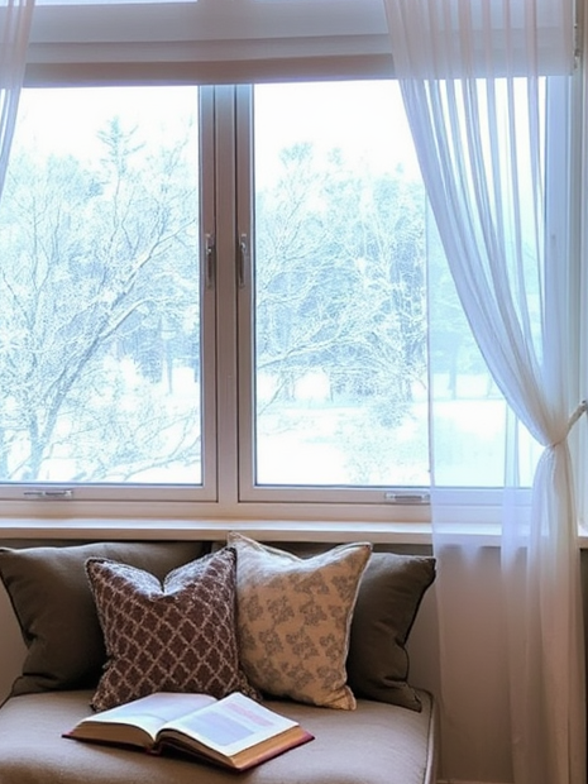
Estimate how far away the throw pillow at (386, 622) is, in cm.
324.0
